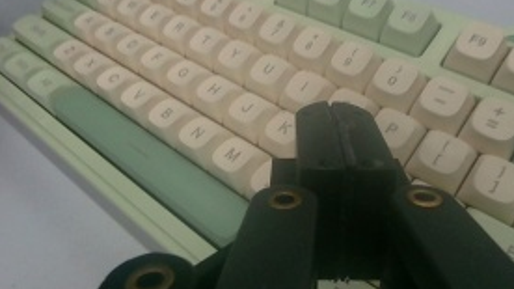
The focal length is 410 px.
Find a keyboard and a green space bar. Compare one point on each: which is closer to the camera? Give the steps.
Keyboard: at (161, 68), depth ≈ 17.3 cm
Green space bar: at (202, 200), depth ≈ 13.7 cm
Comparison: 13.7 < 17.3
Closer: green space bar
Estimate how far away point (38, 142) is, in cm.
19.8
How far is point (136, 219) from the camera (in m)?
0.145
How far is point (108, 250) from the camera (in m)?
0.163
